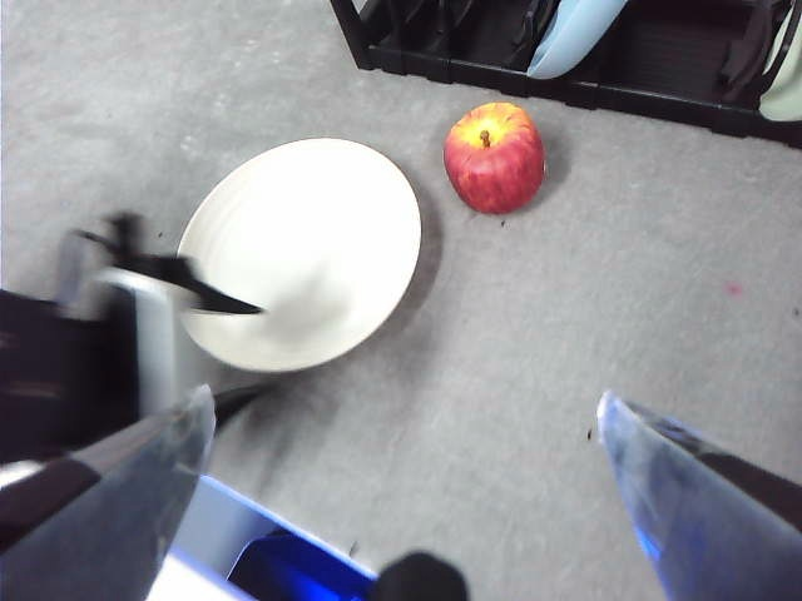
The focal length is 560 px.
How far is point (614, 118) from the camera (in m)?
0.44
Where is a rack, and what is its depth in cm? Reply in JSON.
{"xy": [656, 63], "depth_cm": 44.5}
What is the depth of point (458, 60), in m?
0.47
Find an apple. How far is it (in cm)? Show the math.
Location: (494, 155)
Endpoints: (471, 110), (519, 206)
Size in pixels = √((519 - 471)² + (206 - 110)²) = 107 px
Actual size ≈ 7.5 cm
Depth = focal length · actual size / size in pixels = 560 · 7.5 / 107 = 39.3 cm
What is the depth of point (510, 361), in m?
0.38
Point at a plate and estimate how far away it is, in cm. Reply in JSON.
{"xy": [307, 234], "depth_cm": 46.3}
